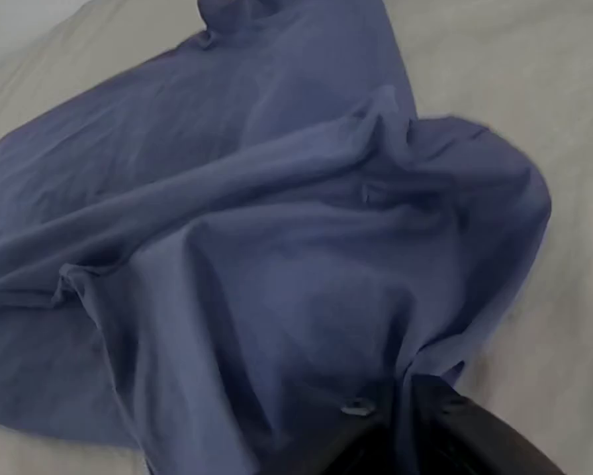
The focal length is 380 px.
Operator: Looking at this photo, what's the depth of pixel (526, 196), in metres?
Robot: Around 0.128 m.
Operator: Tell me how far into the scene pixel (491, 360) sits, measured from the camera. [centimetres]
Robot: Somewhere near 11.7 cm.
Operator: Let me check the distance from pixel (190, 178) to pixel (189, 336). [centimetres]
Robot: I'd say 8.1 cm.
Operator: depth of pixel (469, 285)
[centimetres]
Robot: 13.0 cm or so.
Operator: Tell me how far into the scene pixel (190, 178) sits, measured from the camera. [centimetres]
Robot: Maybe 19.7 cm.
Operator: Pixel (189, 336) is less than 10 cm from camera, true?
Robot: Nope.
